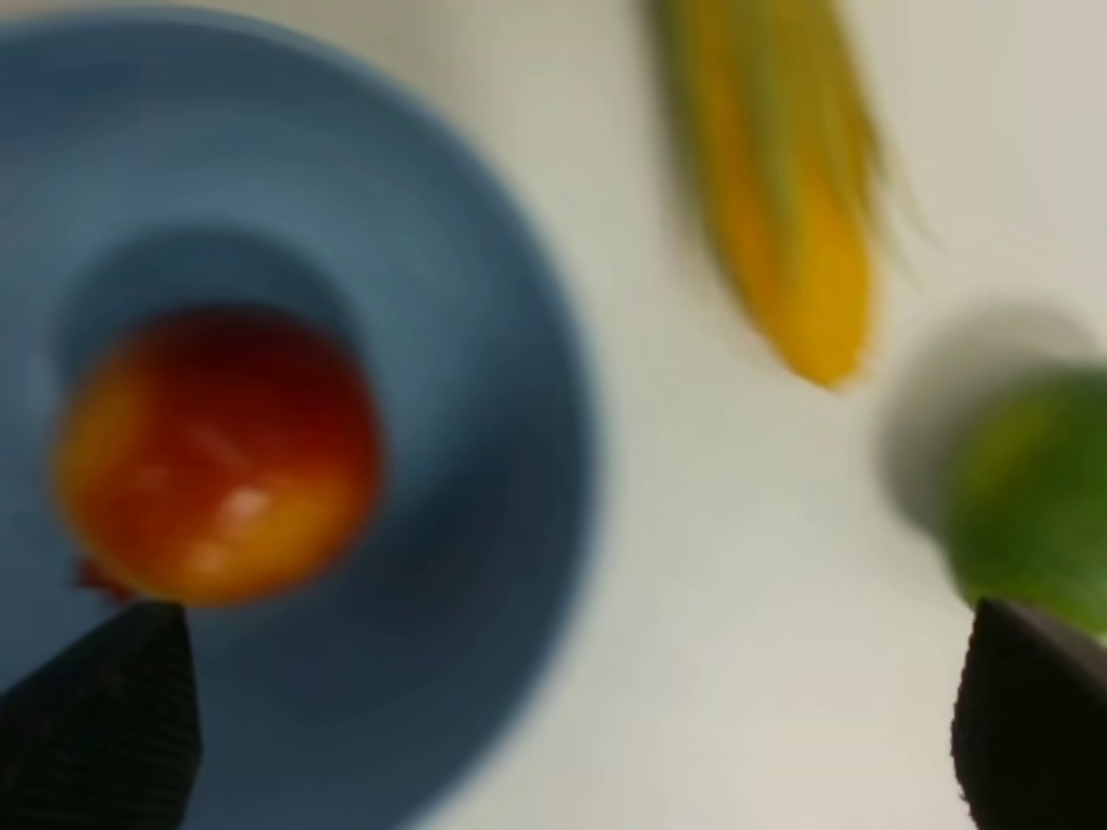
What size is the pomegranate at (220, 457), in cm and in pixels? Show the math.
Actual span ≈ 6.8 cm
Edge pixels: (220, 315), (220, 604)
Apparent span = 604 - 315 = 289 px
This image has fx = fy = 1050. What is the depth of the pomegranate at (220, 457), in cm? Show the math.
Depth = focal length · actual span / apparent span = 1050 · 6.8 / 289 = 24.7 cm
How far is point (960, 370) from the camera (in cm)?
32.4
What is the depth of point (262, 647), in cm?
30.4
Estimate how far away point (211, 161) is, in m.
0.275
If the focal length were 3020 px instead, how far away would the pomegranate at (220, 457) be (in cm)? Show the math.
Depth = focal length · actual span / apparent span = 3020 · 6.8 / 289 = 71.1 cm
